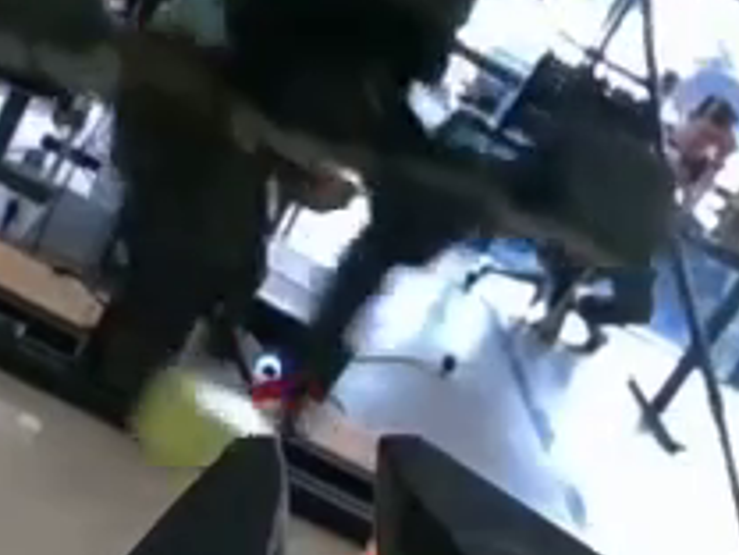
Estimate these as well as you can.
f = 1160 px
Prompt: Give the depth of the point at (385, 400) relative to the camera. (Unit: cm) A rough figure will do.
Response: 332 centimeters.

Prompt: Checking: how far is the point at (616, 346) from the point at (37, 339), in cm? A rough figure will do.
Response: 408 centimeters.

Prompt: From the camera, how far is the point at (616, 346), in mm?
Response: 4588 millimeters.

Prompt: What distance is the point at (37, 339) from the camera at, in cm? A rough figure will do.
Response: 68 centimeters.

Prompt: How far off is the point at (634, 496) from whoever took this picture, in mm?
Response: 3670 millimeters.

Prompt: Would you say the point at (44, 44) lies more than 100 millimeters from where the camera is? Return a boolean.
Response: True

